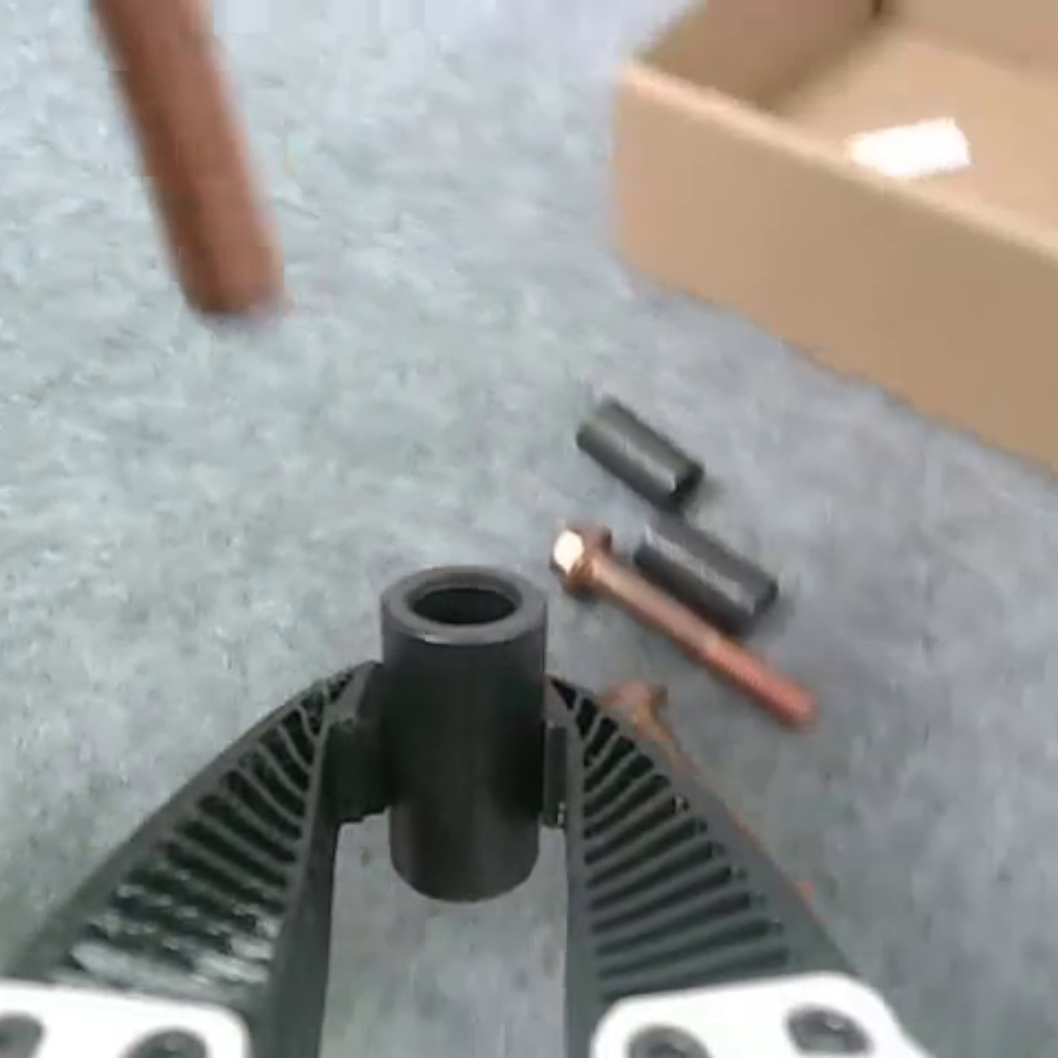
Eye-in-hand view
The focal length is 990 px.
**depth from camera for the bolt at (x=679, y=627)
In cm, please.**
It's 25.2 centimeters away.

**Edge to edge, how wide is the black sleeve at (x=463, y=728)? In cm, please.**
Best guess: 2.0 centimeters.

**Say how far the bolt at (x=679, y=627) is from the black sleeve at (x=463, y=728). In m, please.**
Close to 0.147 meters.

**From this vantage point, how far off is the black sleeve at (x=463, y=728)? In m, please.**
Around 0.112 meters.

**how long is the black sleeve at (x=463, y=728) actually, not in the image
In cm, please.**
Looks like 4.2 centimeters.

